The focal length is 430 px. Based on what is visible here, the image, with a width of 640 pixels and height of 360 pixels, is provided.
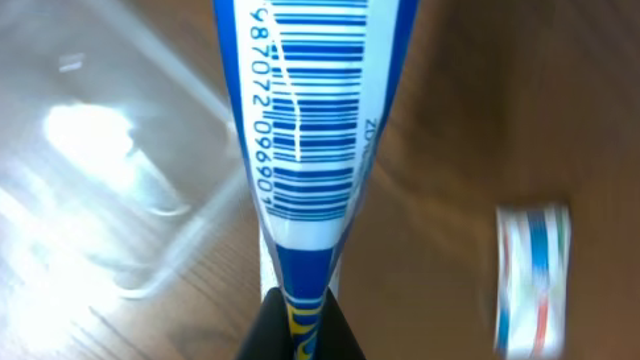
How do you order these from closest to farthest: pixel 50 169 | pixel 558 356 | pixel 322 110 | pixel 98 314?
pixel 322 110 → pixel 50 169 → pixel 98 314 → pixel 558 356

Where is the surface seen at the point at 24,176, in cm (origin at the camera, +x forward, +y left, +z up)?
(33.4, 24.0, 0.3)

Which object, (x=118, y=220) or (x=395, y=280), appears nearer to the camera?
(x=118, y=220)

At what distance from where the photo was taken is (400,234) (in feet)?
1.239

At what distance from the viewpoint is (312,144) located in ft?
0.216

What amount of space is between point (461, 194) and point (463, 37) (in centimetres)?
13.1

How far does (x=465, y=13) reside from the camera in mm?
341

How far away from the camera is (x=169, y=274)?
0.365m

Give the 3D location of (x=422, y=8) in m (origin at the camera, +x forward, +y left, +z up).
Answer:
(0.337, -0.081, 0.136)

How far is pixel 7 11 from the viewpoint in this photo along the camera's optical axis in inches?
12.01

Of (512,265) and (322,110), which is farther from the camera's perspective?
(512,265)

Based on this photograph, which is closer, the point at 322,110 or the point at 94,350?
the point at 322,110

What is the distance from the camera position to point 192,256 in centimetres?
36.4

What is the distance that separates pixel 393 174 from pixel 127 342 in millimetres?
277

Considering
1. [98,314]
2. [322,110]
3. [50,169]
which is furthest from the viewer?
[98,314]

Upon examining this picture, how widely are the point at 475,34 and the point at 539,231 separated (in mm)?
176

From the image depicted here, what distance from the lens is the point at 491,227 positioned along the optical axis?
1.261 feet

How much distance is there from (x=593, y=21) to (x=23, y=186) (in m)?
0.484

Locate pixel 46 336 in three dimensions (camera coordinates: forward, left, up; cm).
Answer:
(36.7, 24.0, -13.8)

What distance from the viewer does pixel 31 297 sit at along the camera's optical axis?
0.358 m

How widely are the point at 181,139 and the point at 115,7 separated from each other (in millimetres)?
112

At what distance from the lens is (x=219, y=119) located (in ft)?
1.114

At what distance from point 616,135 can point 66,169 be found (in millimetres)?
464
